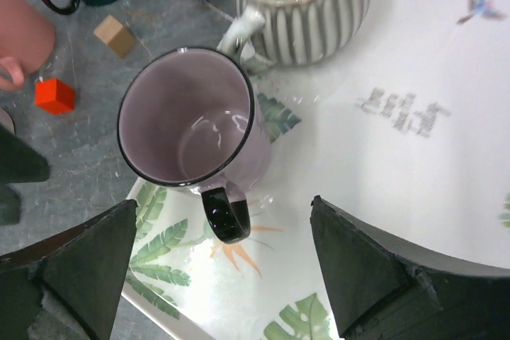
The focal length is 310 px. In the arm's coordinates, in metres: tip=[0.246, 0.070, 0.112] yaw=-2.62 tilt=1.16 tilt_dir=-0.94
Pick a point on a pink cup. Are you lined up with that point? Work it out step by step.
Pink cup: pixel (193, 138)
Spot straight below the gripper: (233, 210)
Error right in the image ≈ -0.053 m
Error up in the image ≈ 0.075 m
Image right, in the arm's axes = (cos(yaw), sin(yaw)) = (cos(-2.62), sin(-2.62)) = (-0.867, -0.498)
Image up, in the arm's axes = (-sin(yaw), cos(yaw)) = (0.498, -0.867)
Move = error right × image right + error up × image up = -0.053 × (-0.867, -0.498) + 0.075 × (0.498, -0.867) = (0.083, -0.039) m
New position = tip + move = (0.246, 0.070) + (0.083, -0.039) = (0.329, 0.031) m
Length of the move = √(0.083² + (-0.039)²) = 0.092 m
Lined up (within 0.02 m)? 0.092 ≥ 0.02, so no
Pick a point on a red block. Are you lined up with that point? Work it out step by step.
Red block: pixel (56, 95)
Spot straight below the gripper: (233, 210)
Error right in the image ≈ -0.190 m
Error up in the image ≈ 0.127 m
Image right, in the arm's axes = (cos(yaw), sin(yaw)) = (cos(-2.62), sin(-2.62)) = (-0.867, -0.498)
Image up, in the arm's axes = (-sin(yaw), cos(yaw)) = (0.498, -0.867)
Move = error right × image right + error up × image up = -0.190 × (-0.867, -0.498) + 0.127 × (0.498, -0.867) = (0.228, -0.015) m
New position = tip + move = (0.246, 0.070) + (0.228, -0.015) = (0.474, 0.055) m
Length of the move = √(0.228² + (-0.015)²) = 0.228 m
Lined up (within 0.02 m)? 0.228 ≥ 0.02, so no
